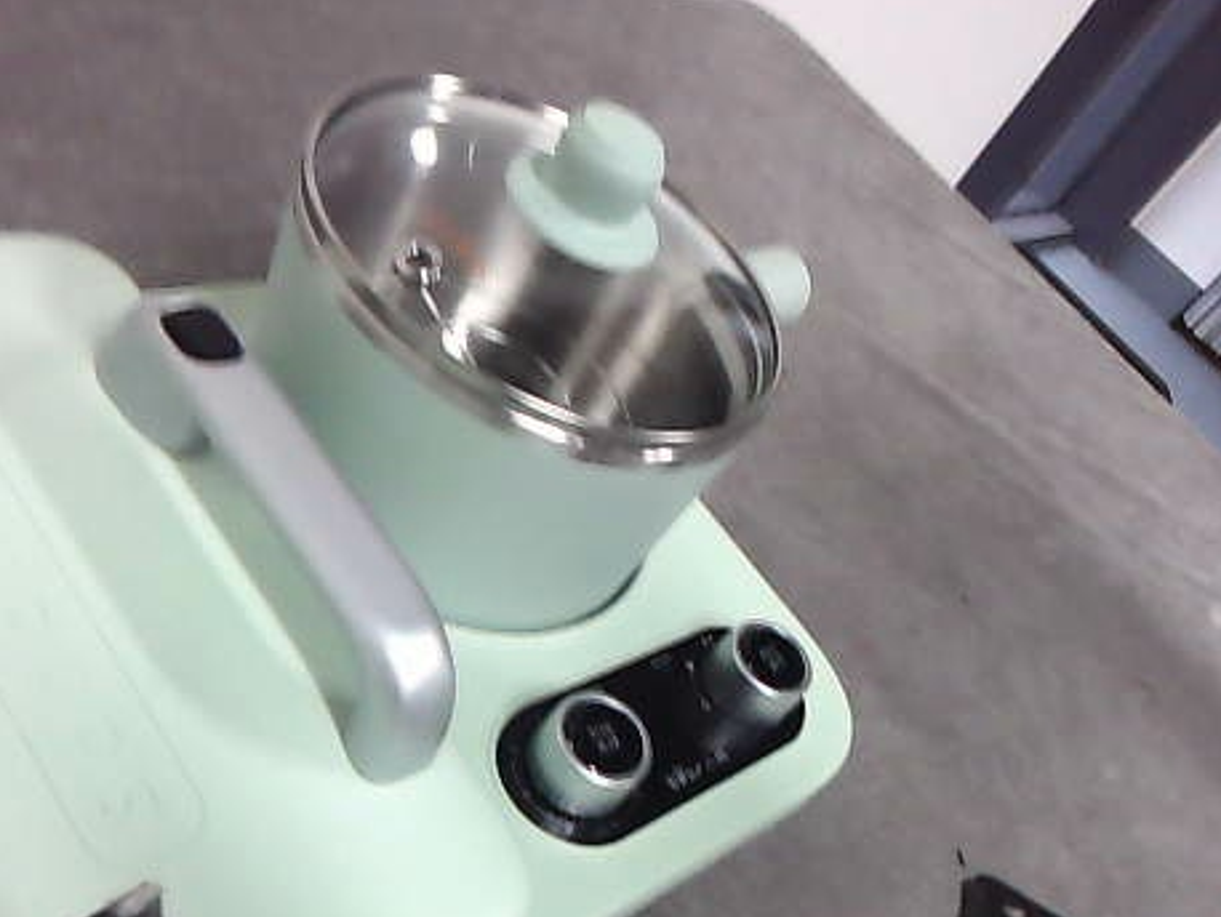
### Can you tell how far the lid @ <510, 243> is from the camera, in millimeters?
356mm.

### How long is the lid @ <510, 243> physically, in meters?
Around 0.154m, longest side.

